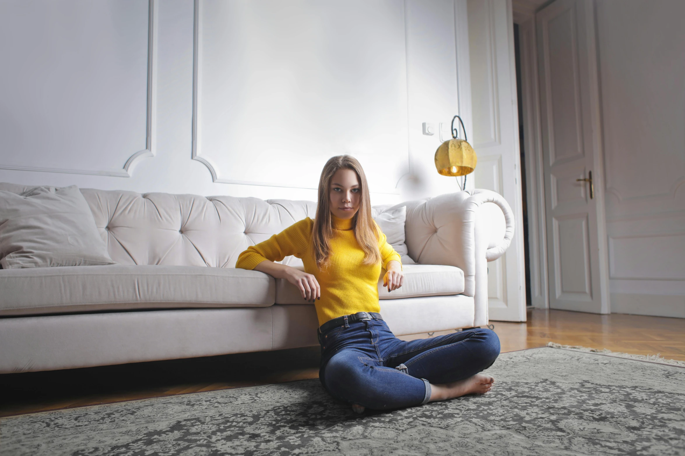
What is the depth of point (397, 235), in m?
2.09
